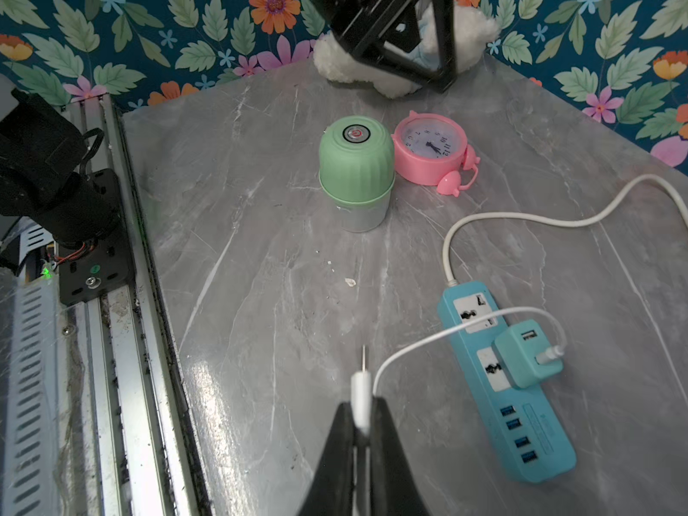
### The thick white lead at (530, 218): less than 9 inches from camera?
no

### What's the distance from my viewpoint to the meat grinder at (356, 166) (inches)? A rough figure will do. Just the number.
11

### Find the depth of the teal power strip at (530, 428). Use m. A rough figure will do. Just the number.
0.23

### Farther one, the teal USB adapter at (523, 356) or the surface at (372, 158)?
surface at (372, 158)

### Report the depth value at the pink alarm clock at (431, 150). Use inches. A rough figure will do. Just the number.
16

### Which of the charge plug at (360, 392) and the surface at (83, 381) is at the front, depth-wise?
charge plug at (360, 392)

